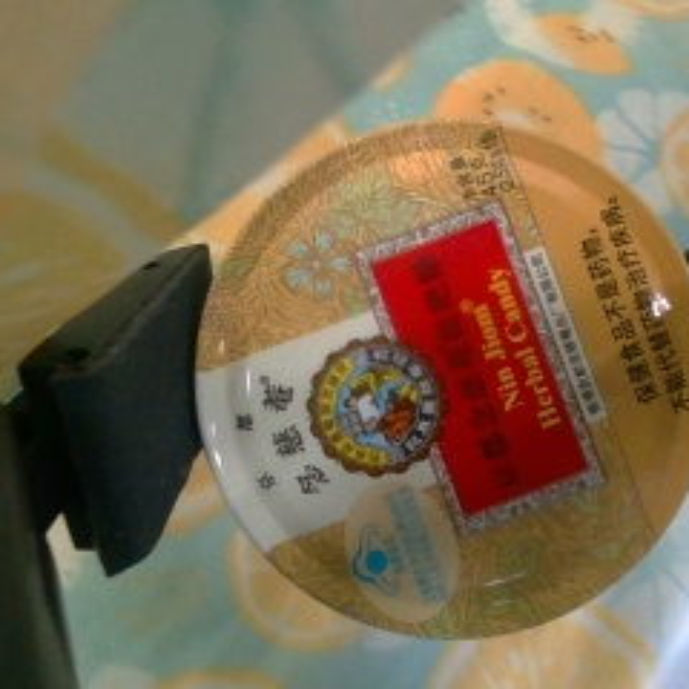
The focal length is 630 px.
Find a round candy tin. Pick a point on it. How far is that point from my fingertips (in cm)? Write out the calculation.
Where the fingertips would meet: at (429, 317), depth ≈ 10.8 cm
Round candy tin: at (455, 345), depth ≈ 7.8 cm
Forward = object depth - fingertip depth = 7.8 - 10.8 = -3.0 cm
Right of the fingertips ≈ 0.2 cm
Down from the fingertips ≈ 0.5 cm
Straight-line distance = √(forward² + right² + down²) = √((-3.0)² + 0.2² + 0.5²) = 3.0 cm
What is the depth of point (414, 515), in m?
0.078
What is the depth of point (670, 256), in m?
0.080
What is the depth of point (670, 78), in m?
0.182
